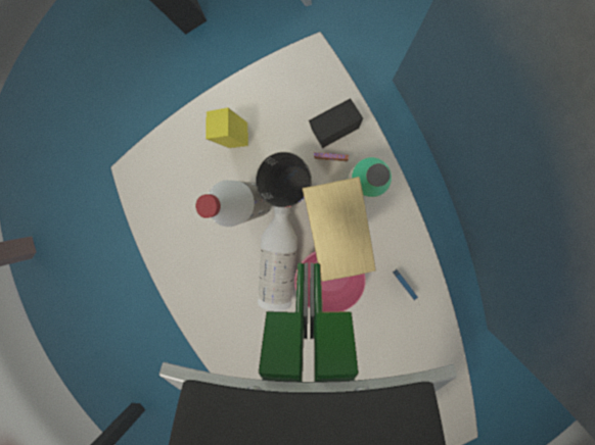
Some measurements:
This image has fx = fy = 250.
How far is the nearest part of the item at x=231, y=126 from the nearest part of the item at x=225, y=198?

0.079m

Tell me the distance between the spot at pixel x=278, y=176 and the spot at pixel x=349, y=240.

0.278m

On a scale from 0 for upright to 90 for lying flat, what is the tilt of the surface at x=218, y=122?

90°

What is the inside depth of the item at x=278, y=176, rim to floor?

0.111m

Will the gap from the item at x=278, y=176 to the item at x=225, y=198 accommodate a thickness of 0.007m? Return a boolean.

false

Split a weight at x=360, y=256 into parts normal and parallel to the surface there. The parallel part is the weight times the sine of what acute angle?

0°

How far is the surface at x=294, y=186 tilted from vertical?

90°

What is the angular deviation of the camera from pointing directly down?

11°

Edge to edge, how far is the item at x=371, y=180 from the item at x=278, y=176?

0.062m

